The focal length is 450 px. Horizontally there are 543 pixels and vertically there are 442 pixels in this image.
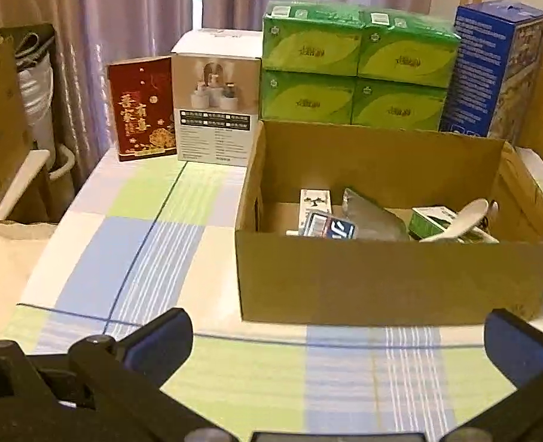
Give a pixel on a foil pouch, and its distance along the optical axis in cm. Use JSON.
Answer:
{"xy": [370, 215], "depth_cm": 51.3}

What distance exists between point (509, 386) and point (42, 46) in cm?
152.3

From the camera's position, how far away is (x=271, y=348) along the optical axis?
423 mm

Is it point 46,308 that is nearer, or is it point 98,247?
point 46,308

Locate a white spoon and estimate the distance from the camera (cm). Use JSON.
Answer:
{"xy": [459, 221], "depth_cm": 44.8}

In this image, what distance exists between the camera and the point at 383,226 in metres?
0.498

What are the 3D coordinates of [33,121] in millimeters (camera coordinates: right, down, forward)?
(-824, -323, 1336)

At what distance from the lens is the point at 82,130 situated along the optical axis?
1.567 metres

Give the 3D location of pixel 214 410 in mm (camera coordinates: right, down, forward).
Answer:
(-55, 167, 369)

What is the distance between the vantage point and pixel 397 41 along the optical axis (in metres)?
0.496

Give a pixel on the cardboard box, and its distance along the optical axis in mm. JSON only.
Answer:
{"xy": [396, 285], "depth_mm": 394}

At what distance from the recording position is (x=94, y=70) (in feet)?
4.722

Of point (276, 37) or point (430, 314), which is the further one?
point (276, 37)

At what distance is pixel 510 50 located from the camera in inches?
18.85

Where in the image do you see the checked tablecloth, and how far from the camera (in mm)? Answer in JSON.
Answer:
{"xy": [348, 380], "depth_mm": 393}

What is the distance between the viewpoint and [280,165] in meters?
0.546

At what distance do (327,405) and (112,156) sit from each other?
503 millimetres

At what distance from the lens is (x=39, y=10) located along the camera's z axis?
1224 mm

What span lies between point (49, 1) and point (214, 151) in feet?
3.437

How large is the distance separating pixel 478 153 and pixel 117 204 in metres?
0.480

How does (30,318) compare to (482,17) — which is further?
(482,17)
